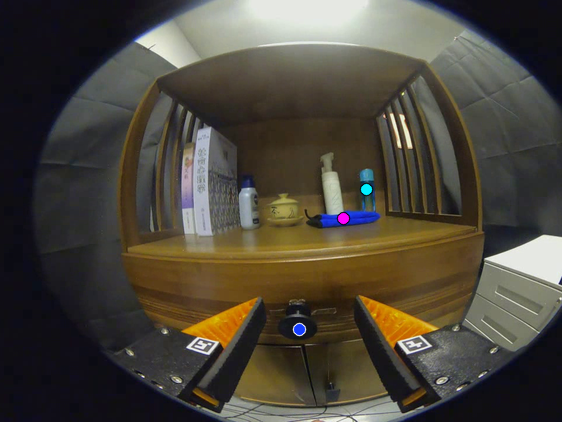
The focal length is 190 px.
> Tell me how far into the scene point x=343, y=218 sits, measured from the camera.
14.2 inches.
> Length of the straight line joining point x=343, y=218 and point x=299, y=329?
10.7 inches.
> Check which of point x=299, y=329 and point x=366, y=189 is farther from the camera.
Point x=366, y=189.
